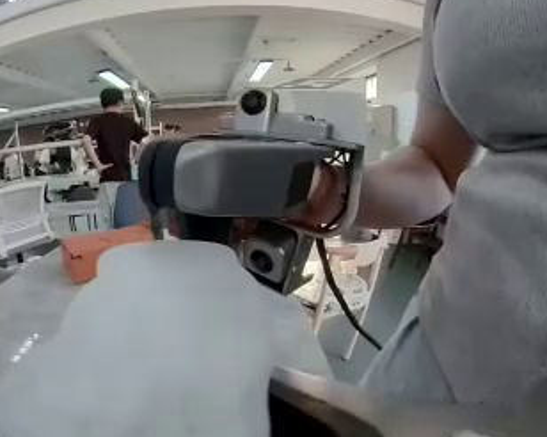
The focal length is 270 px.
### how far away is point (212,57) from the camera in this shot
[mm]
Approx. 4197 millimetres.

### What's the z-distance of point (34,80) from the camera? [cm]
Approx. 316.7 centimetres.

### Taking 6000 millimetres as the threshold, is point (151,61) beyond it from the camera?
No.

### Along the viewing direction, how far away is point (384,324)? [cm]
Approx. 182.3 centimetres.

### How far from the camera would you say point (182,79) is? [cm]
Approx. 492.0 centimetres.

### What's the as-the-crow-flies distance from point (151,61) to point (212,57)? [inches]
Approx. 41.1 inches.

